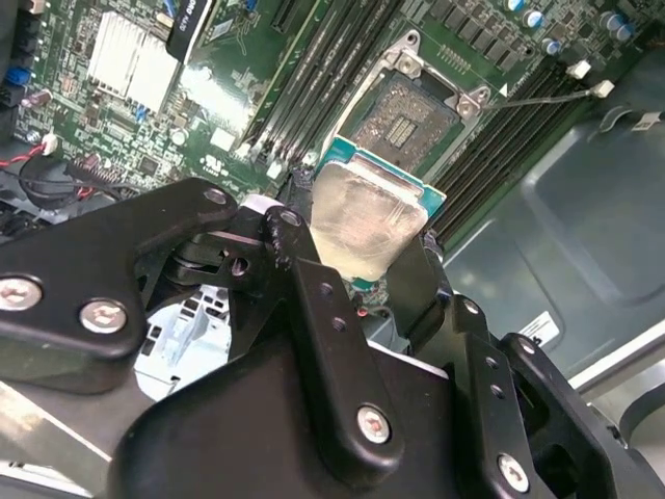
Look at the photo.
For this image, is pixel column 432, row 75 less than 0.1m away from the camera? nope
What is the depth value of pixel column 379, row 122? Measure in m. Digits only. 0.261
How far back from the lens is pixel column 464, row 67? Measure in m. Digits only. 0.243
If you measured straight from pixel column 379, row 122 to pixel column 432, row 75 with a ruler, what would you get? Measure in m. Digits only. 0.041
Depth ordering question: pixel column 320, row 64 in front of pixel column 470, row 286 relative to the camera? yep
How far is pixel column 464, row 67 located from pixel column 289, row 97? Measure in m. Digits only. 0.106
